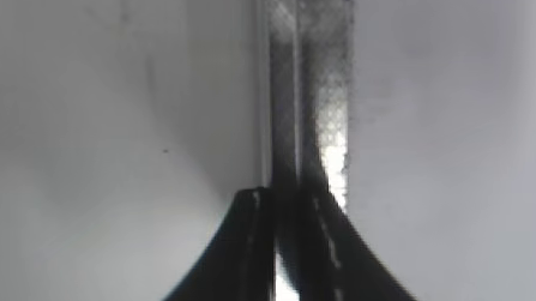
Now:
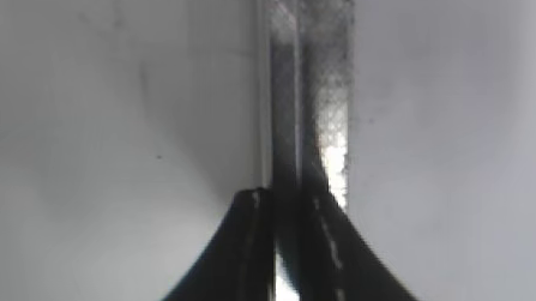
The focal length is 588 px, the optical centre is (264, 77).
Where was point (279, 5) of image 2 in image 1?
[279, 5]
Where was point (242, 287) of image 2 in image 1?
on the gripper
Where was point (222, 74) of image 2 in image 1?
[222, 74]
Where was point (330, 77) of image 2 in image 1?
[329, 76]
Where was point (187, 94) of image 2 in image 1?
[187, 93]
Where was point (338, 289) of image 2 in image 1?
on the gripper
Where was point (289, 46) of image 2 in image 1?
[288, 45]
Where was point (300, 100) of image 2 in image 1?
[300, 99]
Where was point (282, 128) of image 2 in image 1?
[282, 128]
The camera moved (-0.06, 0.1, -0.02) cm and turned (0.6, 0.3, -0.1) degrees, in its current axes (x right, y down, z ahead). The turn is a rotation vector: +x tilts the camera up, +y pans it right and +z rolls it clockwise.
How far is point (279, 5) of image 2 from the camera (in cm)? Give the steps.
In image 1: (279, 5)
Lens distortion: small
Corrected for the turn = (279, 5) rotated by (-0.6, -0.3, 0.1) degrees = (276, 11)
Disparity in y = 11 - 5 = 6 px, too small to triangulate
Estimated depth ≈ 10.8 cm
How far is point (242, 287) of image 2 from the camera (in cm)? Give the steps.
In image 1: it moves with the camera, so can't triangulate
Estimated depth ≈ 8.2 cm
